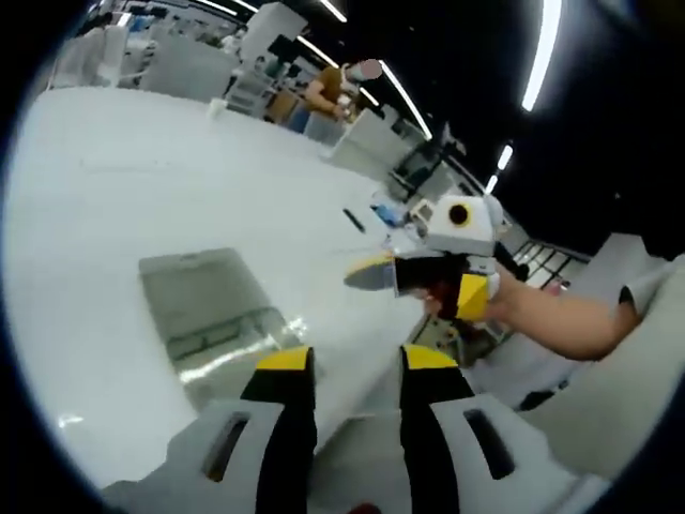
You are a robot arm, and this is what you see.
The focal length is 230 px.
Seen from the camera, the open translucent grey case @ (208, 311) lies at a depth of 23.0 centimeters.
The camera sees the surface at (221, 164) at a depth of 50.1 centimeters.
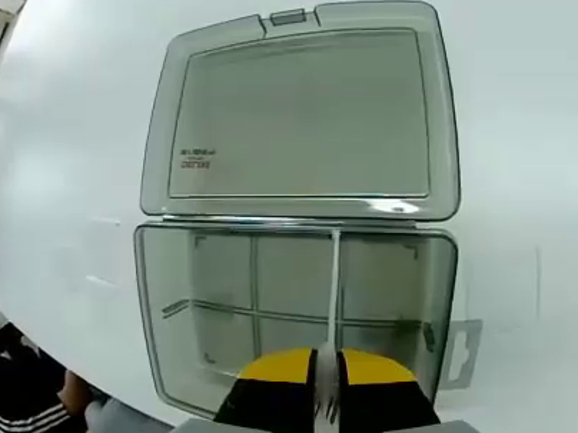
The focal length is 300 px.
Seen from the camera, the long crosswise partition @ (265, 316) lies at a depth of 18.1 centimeters.
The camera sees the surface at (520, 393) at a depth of 13.3 centimeters.
